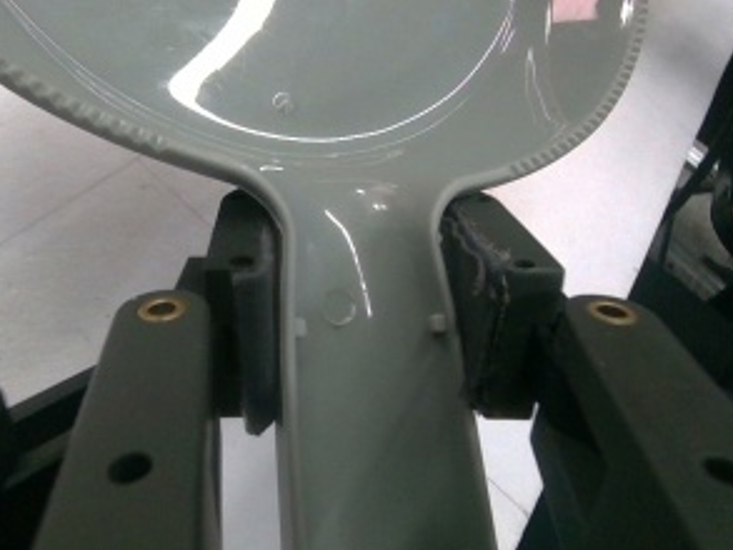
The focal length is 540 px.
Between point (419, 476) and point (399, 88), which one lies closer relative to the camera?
point (419, 476)

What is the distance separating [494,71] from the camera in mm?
146

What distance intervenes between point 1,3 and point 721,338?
49.8cm

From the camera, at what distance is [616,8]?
0.150 metres

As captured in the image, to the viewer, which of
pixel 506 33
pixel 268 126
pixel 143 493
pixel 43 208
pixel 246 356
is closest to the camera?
pixel 143 493

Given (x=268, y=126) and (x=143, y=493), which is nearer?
(x=143, y=493)

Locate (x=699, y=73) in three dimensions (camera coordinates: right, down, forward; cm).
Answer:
(25.4, -15.4, 43.8)

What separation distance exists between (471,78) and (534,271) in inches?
3.12

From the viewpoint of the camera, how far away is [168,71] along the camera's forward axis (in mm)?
116

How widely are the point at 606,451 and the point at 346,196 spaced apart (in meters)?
0.061

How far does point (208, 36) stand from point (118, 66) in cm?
2.3

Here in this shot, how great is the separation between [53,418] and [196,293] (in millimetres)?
28

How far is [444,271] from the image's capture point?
0.321 ft

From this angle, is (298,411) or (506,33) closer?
(298,411)

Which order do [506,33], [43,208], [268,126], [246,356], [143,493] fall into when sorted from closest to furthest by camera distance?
1. [143,493]
2. [246,356]
3. [268,126]
4. [506,33]
5. [43,208]

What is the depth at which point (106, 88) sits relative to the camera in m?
0.105

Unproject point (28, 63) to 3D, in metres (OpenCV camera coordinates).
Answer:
(-0.057, -0.036, 0.087)

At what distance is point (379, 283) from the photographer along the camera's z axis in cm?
9.7

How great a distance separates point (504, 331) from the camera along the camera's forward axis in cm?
8.6

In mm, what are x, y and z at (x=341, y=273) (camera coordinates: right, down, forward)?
(-5, 0, 96)

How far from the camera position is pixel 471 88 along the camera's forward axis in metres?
0.143

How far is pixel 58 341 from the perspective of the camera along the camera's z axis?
0.161m
